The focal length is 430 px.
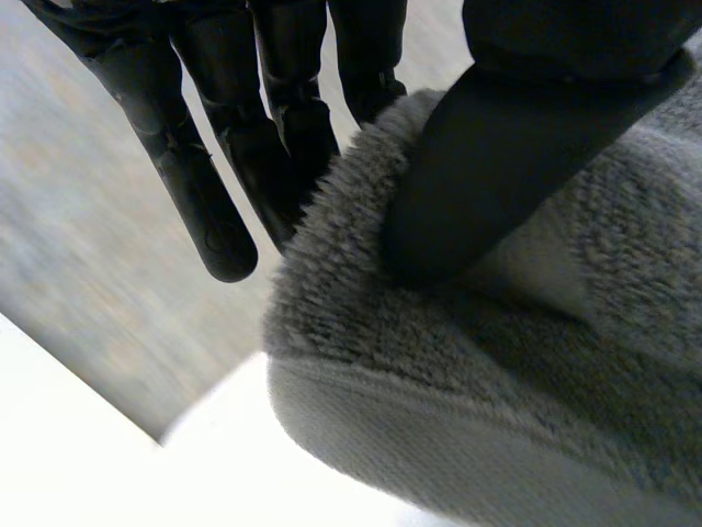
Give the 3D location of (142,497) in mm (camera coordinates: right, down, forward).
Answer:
(-267, 293, 542)

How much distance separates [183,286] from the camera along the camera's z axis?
64.4 centimetres

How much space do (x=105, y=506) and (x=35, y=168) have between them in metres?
0.434

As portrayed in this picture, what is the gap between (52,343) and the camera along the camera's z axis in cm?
61.0

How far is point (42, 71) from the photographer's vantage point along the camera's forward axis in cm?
54.6

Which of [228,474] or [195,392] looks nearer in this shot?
[228,474]

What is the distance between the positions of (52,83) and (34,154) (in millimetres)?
94

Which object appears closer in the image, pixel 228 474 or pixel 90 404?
pixel 228 474

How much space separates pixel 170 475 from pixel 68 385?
7.66 inches

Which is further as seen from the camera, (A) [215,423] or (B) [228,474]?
(A) [215,423]

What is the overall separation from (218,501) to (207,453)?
0.348 feet

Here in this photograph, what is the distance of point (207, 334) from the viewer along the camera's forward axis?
66.8cm

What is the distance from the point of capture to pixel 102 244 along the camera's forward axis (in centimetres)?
60.4

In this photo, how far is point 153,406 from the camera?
66.7 cm

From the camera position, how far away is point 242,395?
1.955 feet

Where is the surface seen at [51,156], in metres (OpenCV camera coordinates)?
(-0.401, -0.147, 0.567)

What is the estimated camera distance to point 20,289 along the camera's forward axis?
58.8 cm

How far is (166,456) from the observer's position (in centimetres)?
60.4

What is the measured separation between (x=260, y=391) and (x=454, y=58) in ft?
1.910

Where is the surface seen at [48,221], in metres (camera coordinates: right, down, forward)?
(-0.413, -0.063, 0.581)

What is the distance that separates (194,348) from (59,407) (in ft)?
0.609
